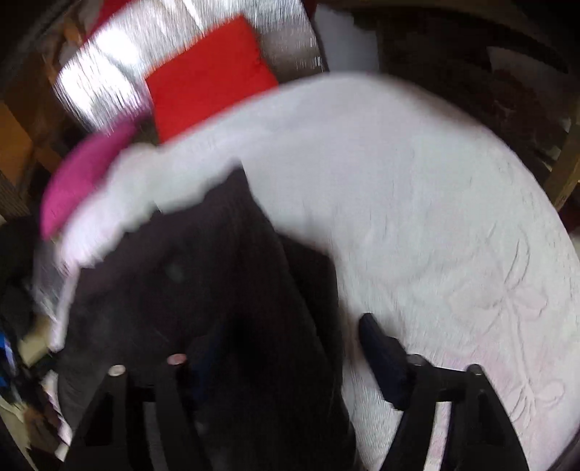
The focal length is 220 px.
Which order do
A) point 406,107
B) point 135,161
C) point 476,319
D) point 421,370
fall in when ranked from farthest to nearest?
point 135,161 → point 406,107 → point 476,319 → point 421,370

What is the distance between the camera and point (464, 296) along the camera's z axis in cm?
13.5

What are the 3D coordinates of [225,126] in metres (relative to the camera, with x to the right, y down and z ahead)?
(-0.154, -0.285, 0.421)

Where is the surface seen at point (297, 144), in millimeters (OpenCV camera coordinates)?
(4, -155, 285)

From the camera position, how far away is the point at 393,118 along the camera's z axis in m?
0.258

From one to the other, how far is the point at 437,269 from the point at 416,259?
0.064 feet

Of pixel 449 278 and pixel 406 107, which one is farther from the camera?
pixel 406 107

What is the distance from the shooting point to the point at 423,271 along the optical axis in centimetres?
15.7

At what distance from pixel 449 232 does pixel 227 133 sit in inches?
16.71

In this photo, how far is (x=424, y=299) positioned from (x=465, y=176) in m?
0.152

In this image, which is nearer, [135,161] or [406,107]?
[406,107]

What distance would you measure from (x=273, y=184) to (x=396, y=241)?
0.514ft

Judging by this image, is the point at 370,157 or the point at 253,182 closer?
the point at 370,157

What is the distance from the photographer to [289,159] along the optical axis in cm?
27.2

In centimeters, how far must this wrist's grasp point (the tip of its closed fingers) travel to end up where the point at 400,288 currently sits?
8.6

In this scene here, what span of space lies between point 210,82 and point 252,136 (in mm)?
385

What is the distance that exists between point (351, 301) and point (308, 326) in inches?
2.14

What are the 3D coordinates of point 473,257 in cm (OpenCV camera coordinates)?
(15.1, 0.3, 14.4)

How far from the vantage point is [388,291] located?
160 millimetres

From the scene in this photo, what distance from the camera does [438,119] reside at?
0.234 m

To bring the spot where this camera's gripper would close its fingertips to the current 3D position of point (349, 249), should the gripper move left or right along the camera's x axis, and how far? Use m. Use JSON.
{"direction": "right", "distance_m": 0.046}

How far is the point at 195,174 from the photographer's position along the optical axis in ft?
1.131

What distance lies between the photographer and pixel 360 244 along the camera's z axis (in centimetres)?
18.7

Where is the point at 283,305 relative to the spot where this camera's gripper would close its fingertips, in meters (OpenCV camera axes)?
(-0.008, -0.005, 0.006)

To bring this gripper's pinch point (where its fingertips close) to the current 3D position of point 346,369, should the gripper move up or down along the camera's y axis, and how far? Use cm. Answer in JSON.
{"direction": "down", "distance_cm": 4.5}

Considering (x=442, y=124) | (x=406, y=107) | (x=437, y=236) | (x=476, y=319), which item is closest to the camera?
(x=476, y=319)

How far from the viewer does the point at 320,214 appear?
0.700 ft
